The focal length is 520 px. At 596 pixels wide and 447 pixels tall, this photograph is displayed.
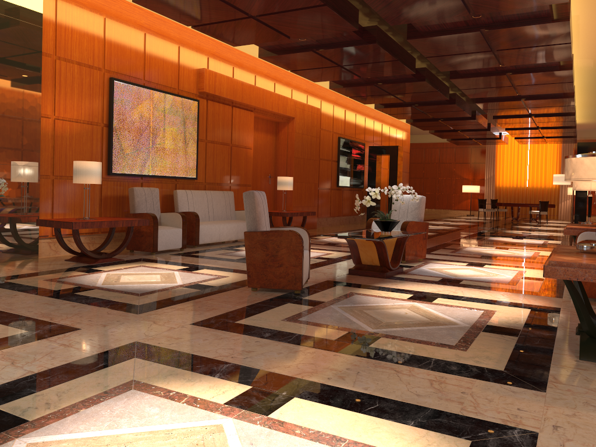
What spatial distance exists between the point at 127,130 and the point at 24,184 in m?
1.88

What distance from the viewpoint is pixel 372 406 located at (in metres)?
2.35

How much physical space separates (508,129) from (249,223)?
15222 millimetres

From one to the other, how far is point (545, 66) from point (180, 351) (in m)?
8.87

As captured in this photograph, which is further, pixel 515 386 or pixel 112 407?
pixel 515 386

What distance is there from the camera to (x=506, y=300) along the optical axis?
191 inches

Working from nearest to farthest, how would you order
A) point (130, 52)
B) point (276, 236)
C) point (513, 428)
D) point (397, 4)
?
point (513, 428)
point (276, 236)
point (397, 4)
point (130, 52)

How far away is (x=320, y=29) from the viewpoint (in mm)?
7357

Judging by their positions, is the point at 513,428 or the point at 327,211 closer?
the point at 513,428

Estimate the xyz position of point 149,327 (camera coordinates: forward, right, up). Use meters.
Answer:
(3.57, -1.02, -0.86)

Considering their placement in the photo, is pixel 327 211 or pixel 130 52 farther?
pixel 327 211

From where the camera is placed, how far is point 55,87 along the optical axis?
6899 millimetres

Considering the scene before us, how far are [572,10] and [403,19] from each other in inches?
154

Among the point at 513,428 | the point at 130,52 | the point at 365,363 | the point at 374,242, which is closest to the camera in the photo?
the point at 513,428

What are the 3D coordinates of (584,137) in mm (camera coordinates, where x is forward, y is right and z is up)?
(23848, 13255, 3043)

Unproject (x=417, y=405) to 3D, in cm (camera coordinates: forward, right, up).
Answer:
(237, 55, -93)

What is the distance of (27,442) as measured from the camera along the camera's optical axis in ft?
6.35

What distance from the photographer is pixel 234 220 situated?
9485mm

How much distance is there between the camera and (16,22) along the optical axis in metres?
6.34

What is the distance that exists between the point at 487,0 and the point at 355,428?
5.52 m

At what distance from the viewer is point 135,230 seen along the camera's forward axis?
7458 mm

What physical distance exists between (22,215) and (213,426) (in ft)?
17.9

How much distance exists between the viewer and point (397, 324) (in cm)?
384
